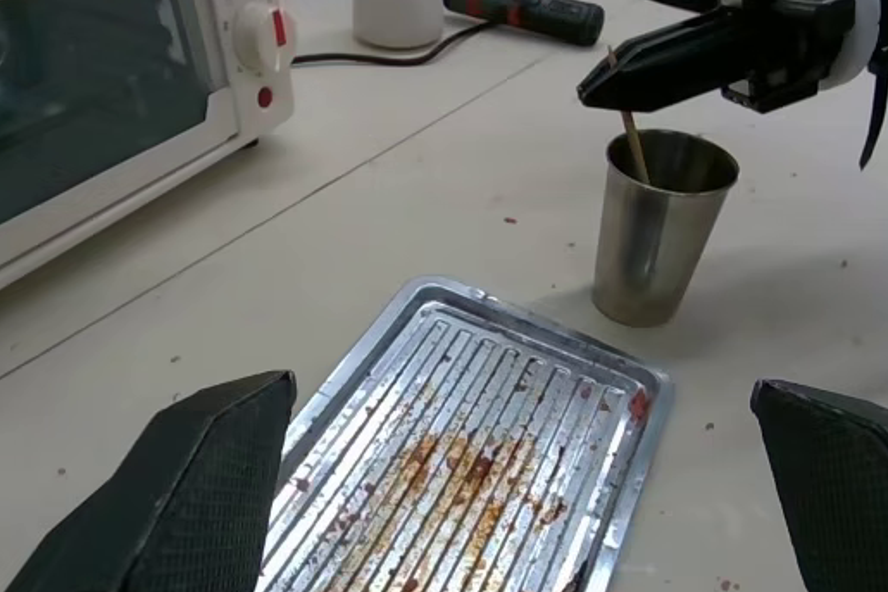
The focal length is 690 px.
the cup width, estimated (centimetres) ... 5
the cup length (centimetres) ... 9
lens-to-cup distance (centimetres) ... 30
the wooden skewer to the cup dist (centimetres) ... 4
